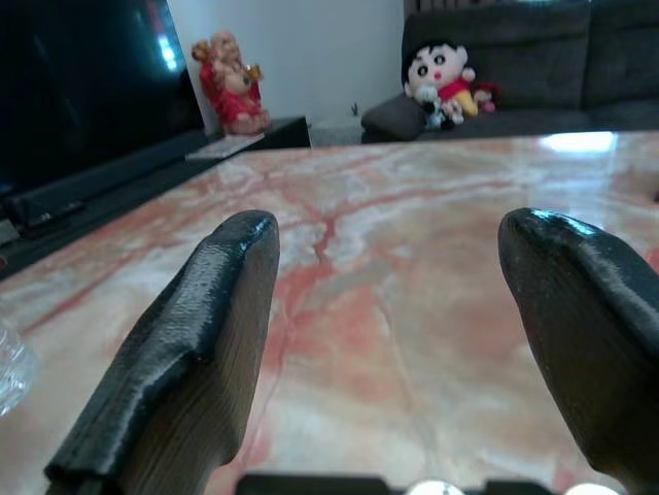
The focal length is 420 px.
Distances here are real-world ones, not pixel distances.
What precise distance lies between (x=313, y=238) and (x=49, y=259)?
1.110ft

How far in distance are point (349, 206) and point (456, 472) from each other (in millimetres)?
337

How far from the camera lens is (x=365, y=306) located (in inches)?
12.27

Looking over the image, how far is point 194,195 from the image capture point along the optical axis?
647 millimetres

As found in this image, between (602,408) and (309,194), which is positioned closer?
(602,408)

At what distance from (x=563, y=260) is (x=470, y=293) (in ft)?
0.797

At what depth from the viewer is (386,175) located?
566mm

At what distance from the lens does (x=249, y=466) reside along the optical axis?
0.209 meters

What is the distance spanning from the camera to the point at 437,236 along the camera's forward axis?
1.275 feet

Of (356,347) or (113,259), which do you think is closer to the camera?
(356,347)

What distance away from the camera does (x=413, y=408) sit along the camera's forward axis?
22.3cm

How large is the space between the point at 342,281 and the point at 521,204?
20.8cm

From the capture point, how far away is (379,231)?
1.373ft

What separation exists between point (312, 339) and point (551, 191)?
0.308 metres

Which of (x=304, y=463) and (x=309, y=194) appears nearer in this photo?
(x=304, y=463)

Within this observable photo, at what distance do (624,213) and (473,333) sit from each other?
0.215 metres

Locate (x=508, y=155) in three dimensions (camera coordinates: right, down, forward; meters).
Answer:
(0.244, -0.116, 0.555)

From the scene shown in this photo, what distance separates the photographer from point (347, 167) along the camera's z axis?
2.073ft

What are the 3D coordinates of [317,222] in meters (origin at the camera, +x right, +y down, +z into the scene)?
(-0.009, -0.023, 0.466)

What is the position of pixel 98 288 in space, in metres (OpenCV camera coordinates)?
(-0.227, 0.045, 0.419)

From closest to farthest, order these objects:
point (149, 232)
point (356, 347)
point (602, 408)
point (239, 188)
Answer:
point (602, 408), point (356, 347), point (149, 232), point (239, 188)

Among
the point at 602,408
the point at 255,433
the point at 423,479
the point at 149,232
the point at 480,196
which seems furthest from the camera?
the point at 149,232

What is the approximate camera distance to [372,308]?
0.308 m
